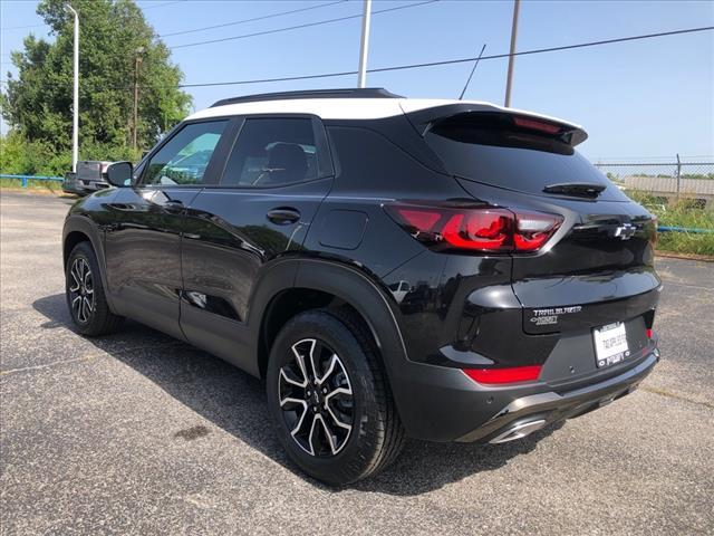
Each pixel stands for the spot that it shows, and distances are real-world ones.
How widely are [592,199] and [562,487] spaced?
4.42 ft

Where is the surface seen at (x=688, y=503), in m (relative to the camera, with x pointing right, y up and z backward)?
(1.51, -1.07, -2.63)

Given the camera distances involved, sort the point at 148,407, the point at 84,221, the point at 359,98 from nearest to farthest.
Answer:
the point at 359,98
the point at 148,407
the point at 84,221

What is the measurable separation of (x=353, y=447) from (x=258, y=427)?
0.92 metres

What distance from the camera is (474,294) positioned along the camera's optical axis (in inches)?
85.7

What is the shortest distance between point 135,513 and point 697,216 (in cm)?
1335

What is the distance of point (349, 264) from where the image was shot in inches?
96.7

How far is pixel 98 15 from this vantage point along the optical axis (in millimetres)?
40000

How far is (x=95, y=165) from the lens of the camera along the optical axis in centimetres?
1184

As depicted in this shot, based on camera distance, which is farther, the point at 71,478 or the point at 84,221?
the point at 84,221

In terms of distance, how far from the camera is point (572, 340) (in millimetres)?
2379

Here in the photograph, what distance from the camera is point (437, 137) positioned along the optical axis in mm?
2514

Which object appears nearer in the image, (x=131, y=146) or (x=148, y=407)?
(x=148, y=407)

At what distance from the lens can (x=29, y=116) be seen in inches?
1565

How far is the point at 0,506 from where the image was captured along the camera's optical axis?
95.1 inches

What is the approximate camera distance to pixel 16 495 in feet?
8.21

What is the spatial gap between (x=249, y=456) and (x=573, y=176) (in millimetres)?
2088

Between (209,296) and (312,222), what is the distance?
3.33ft

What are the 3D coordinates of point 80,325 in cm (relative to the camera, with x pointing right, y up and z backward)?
(-225, -47, -472)

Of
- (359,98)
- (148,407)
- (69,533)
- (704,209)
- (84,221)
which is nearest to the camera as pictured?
(69,533)

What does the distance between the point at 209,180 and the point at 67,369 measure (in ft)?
5.69

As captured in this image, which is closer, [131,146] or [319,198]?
[319,198]

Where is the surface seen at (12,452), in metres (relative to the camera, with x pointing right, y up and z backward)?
(-1.70, -0.91, -2.86)
